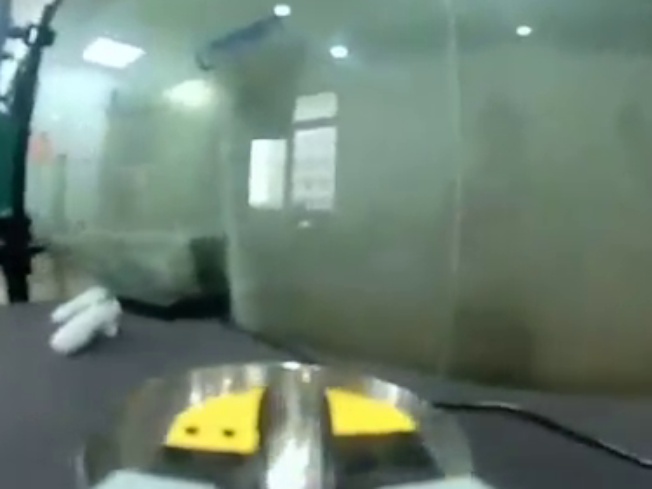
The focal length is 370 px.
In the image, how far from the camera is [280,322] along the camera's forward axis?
635mm

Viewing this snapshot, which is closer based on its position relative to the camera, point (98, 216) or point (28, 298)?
point (28, 298)

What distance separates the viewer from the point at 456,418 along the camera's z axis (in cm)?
33.5

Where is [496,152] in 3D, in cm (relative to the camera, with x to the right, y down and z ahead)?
(21.1, -10.9, 40.4)

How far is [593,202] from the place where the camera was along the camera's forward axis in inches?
13.39

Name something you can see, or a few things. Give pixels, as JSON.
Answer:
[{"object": "black cable", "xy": [595, 444]}]

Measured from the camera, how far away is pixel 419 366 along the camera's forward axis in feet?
1.601

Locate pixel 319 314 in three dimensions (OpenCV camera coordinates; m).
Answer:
(-0.010, 0.113, 0.584)

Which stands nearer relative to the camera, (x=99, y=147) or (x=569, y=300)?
(x=569, y=300)

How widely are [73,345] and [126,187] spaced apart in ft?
2.054

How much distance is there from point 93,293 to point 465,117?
2.134 feet

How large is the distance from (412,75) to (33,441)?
1.984ft

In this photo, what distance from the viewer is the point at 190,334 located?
21.60 inches

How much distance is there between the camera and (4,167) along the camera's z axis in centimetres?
60.7

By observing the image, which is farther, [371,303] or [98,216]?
[98,216]

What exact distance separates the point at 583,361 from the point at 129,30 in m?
1.338

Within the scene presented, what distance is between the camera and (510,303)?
1.350 feet

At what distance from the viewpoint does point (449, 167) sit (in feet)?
1.446
